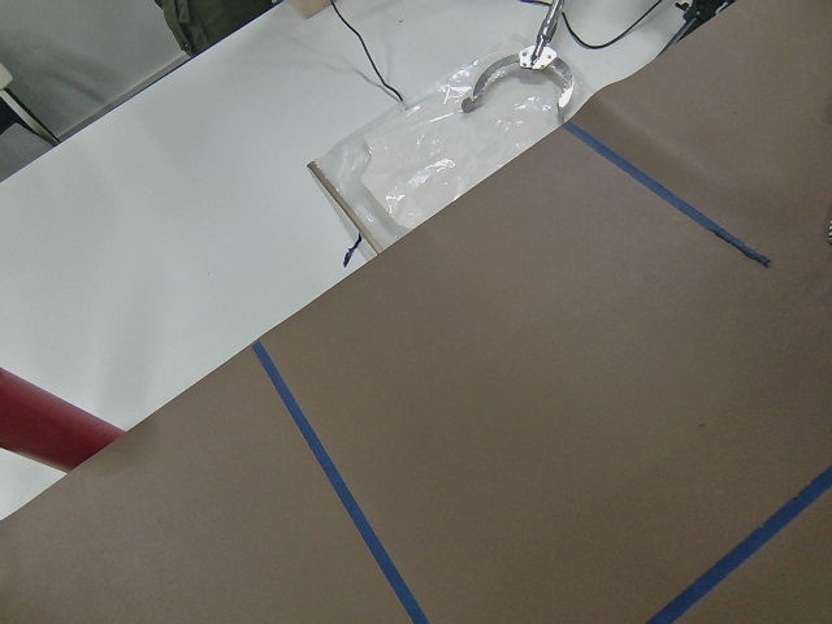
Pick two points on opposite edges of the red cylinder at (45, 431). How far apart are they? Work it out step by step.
Actual size ≈ 5.9 cm
Edges: (33, 458), (61, 401)
Apparent size = √((61 - 33)² + (458 - 401)²) = 64 px
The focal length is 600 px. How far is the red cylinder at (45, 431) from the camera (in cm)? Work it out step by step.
Depth = focal length × actual size / apparent size = 600 × 5.9 / 64 = 55.3 cm
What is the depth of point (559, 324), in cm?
54.1
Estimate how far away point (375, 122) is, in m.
0.874
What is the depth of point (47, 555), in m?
0.547
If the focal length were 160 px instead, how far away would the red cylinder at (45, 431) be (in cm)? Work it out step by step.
Depth = focal length × actual size / apparent size = 160 × 5.9 / 64 = 14.8 cm
